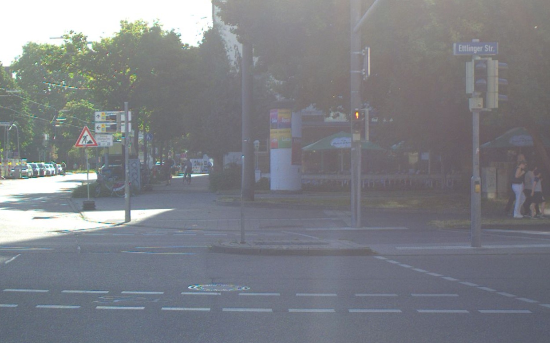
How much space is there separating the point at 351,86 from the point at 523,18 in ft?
18.3

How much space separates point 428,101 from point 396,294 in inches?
1154

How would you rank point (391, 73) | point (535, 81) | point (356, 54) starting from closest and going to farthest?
point (535, 81), point (356, 54), point (391, 73)

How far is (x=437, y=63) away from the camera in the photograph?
147ft

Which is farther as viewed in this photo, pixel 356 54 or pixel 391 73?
pixel 391 73

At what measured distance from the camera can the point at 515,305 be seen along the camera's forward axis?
17.3 meters

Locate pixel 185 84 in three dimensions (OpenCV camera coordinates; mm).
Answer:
(-4431, -4302, 75272)

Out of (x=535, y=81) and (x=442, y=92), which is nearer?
(x=535, y=81)

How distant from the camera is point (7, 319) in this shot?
15.1 metres

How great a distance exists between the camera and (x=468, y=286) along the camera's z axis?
1949cm

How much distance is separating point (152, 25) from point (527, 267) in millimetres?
57423

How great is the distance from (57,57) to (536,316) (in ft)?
211

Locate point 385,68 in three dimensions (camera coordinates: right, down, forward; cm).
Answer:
(325, -303, 4507)

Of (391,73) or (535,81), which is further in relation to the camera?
(391,73)

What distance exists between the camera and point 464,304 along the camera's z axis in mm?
17271

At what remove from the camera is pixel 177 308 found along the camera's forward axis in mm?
16450

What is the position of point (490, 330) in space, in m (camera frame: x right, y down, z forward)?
(2.11, 1.55, 14.96)

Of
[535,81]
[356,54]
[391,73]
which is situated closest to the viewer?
[535,81]

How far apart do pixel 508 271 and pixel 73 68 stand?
59.5m

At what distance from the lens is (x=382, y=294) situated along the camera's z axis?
60.2ft

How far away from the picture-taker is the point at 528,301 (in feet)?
57.8

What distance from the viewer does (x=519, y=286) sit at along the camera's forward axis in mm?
19438

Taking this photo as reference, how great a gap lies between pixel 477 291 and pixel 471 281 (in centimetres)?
124
